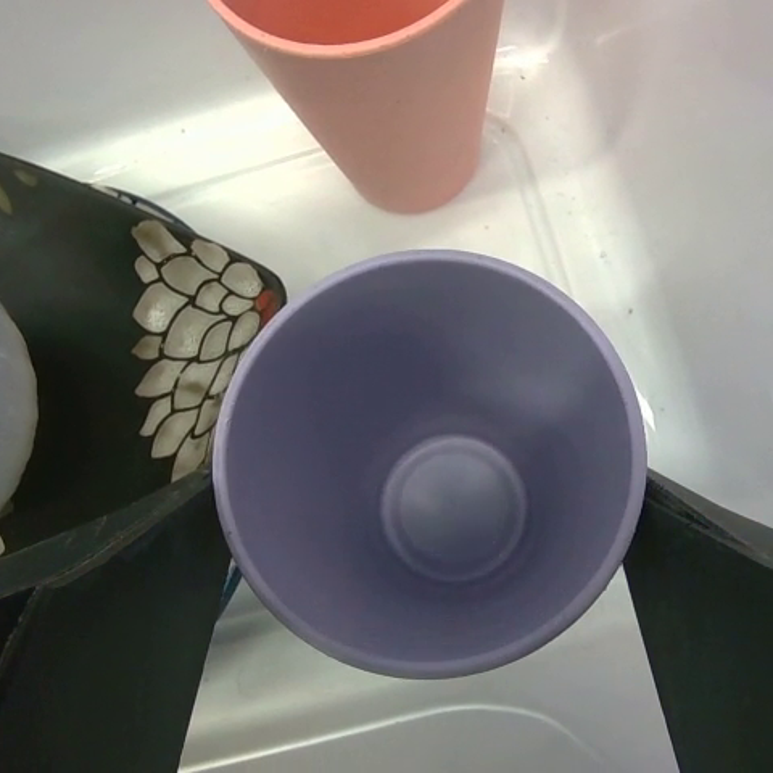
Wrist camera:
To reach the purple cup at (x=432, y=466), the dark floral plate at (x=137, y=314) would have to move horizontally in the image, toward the right.
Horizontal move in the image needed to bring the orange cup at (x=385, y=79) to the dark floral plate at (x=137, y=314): left.
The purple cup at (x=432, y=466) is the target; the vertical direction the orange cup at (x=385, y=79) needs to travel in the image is down.
